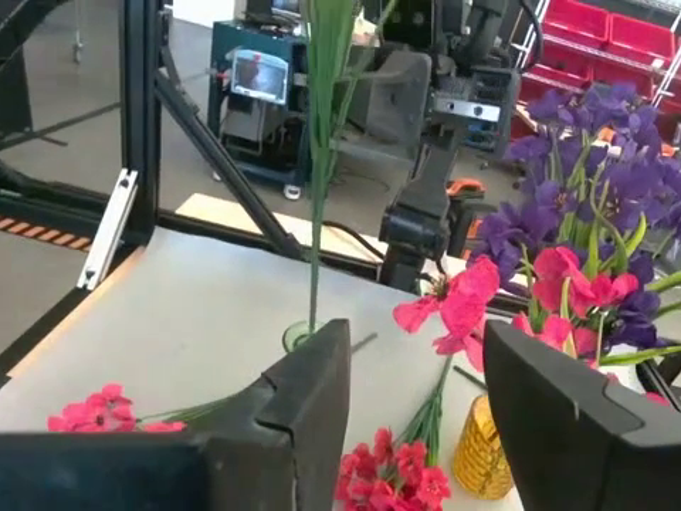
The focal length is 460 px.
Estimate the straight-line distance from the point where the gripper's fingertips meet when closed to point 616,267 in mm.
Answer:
146

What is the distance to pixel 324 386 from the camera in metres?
0.07

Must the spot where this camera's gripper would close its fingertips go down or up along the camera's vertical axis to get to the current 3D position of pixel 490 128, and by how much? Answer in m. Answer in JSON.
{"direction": "up", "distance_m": 0.105}

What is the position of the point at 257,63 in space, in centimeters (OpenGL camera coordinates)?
(-41.9, 98.2, -238.0)

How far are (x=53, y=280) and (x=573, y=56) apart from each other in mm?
3757

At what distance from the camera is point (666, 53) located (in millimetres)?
3395

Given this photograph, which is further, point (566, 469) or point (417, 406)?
point (417, 406)

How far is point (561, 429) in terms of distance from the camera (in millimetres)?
67

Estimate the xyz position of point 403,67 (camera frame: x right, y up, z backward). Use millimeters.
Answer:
(41, 120, -291)

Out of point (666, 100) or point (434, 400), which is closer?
point (434, 400)

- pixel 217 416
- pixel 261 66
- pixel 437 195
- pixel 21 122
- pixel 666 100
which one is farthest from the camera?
pixel 666 100

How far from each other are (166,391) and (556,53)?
13.010 feet

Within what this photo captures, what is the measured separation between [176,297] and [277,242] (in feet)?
0.47

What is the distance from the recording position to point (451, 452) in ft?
1.48

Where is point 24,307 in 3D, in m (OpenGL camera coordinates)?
(-1.048, -0.173, -1.603)

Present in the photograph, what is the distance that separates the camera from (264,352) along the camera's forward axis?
51.5 cm

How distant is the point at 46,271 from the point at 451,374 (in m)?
1.73

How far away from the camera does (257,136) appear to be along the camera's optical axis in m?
2.71

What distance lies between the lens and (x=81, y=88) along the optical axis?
3488mm

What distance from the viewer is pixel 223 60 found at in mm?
2446

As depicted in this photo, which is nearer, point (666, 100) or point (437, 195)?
point (437, 195)

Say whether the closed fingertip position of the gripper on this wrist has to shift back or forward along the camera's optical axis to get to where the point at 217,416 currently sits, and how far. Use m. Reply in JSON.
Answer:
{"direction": "back", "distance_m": 0.045}

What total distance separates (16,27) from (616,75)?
406.8 centimetres

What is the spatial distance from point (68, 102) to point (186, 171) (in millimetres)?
1188

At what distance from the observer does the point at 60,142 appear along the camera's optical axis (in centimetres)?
274.4

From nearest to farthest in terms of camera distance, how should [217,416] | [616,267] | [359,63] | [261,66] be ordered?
[217,416]
[616,267]
[359,63]
[261,66]

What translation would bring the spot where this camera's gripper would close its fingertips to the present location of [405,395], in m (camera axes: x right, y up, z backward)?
(0.053, -0.135, -0.394)
